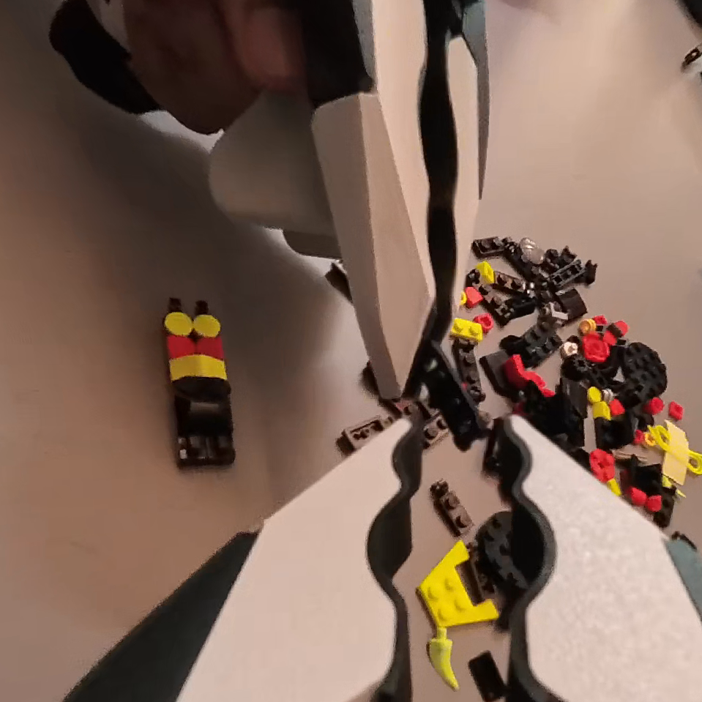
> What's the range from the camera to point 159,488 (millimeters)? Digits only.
184
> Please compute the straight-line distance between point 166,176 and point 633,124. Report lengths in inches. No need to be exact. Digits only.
13
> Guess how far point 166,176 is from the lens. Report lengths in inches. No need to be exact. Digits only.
10
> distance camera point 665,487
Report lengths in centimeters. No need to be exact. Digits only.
26
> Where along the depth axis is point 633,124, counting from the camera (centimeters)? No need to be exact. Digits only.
42
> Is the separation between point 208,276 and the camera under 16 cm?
No
